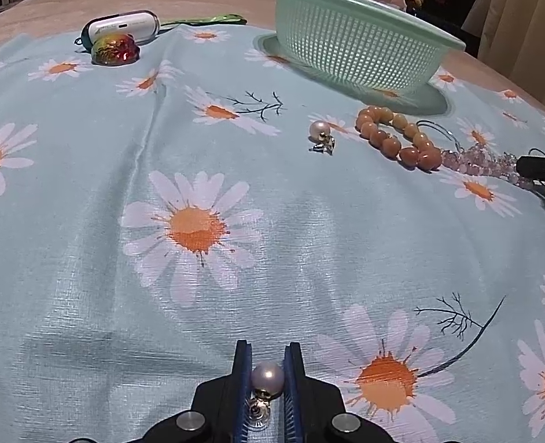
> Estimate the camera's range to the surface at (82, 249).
about 0.123 m
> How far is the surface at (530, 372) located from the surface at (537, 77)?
about 1.665 m
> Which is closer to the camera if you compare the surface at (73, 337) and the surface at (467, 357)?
the surface at (73, 337)
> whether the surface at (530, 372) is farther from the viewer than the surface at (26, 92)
no
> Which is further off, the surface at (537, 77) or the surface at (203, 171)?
the surface at (537, 77)
